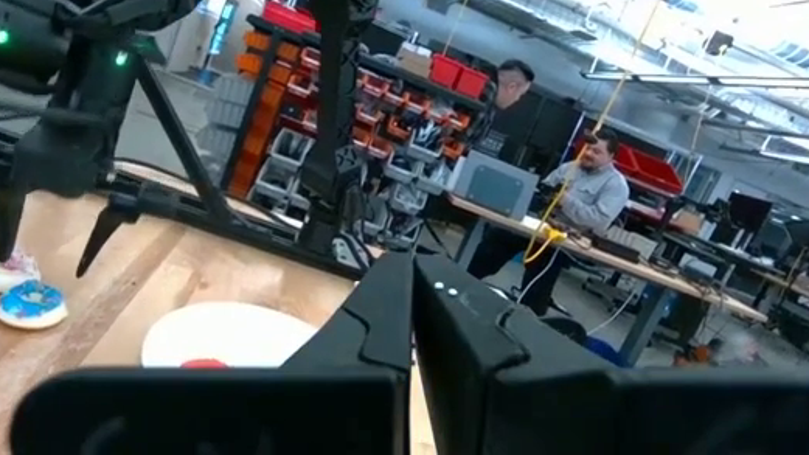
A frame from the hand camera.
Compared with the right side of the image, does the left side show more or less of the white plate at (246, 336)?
more
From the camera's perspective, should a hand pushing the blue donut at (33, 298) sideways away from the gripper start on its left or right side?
right
